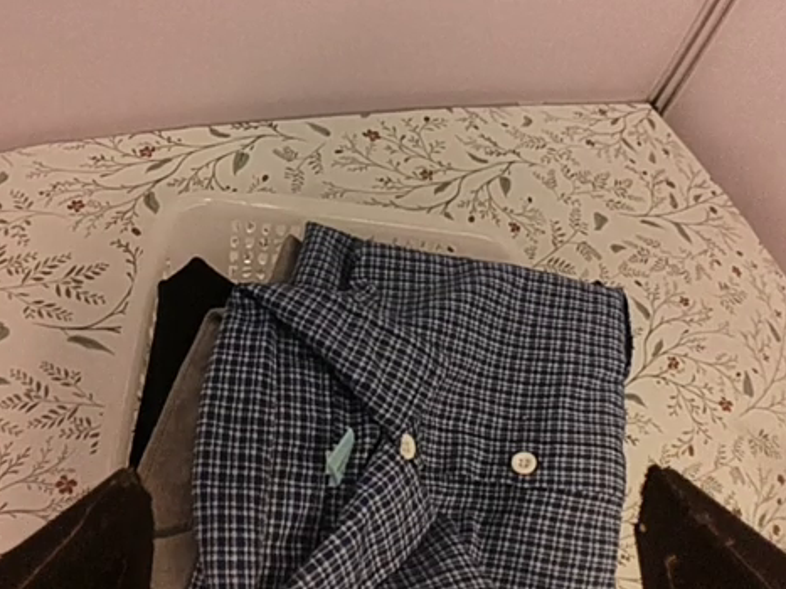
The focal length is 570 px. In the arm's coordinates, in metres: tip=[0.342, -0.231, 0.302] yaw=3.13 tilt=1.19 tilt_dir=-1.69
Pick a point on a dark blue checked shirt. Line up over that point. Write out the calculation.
Dark blue checked shirt: pixel (475, 376)
Going straight down, the gripper lands at: (304, 576)
Gap right in the image ≈ 0.088 m
Gap up in the image ≈ 0.113 m
Image right, in the arm's axes = (cos(yaw), sin(yaw)) = (cos(3.13), sin(3.13)) = (-1.000, 0.012)
Image up, in the arm's axes = (-sin(yaw), cos(yaw)) = (-0.012, -1.000)
Move = gap right * image right + gap up * image up = 0.088 * (-1.000, 0.012) + 0.113 * (-0.012, -1.000) = (-0.089, -0.112) m
Goal = tip + move = (0.342, -0.231) + (-0.089, -0.112) = (0.253, -0.343) m
Distance to move = sqrt((-0.089)^2 + (-0.112)^2) = 0.143 m
Lined up to begin with (within 0.02 m)? 0.143 >= 0.02, so no
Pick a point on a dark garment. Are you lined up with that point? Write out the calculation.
Dark garment: pixel (194, 291)
Going straight down, the gripper lands at: (304, 576)
Gap right in the image ≈ -0.070 m
Gap up in the image ≈ 0.151 m
Image right, in the arm's axes = (cos(yaw), sin(yaw)) = (cos(3.13), sin(3.13)) = (-1.000, 0.012)
Image up, in the arm's axes = (-sin(yaw), cos(yaw)) = (-0.012, -1.000)
Move = gap right * image right + gap up * image up = -0.070 * (-1.000, 0.012) + 0.151 * (-0.012, -1.000) = (0.068, -0.152) m
Goal = tip + move = (0.342, -0.231) + (0.068, -0.152) = (0.410, -0.383) m
Distance to move = sqrt(0.068^2 + (-0.152)^2) = 0.167 m
Lined up (within 0.02 m)? 0.167 >= 0.02, so no
